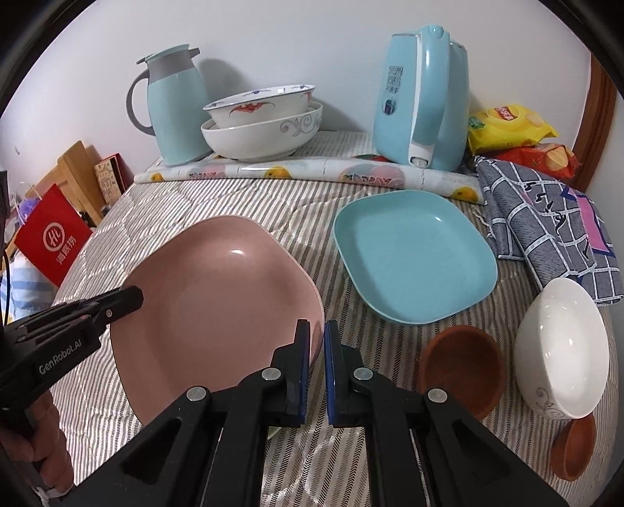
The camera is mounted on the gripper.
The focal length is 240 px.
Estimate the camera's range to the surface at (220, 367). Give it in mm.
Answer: Depth: 144 mm.
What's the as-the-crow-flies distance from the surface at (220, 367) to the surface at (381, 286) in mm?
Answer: Estimated: 145 mm.
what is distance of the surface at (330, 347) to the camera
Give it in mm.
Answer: Maybe 95 mm.
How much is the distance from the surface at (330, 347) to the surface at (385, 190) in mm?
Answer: It comes to 244 mm.
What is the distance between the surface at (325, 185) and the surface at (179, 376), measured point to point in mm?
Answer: I get 265 mm.
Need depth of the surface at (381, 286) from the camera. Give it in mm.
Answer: Close to 202 mm.
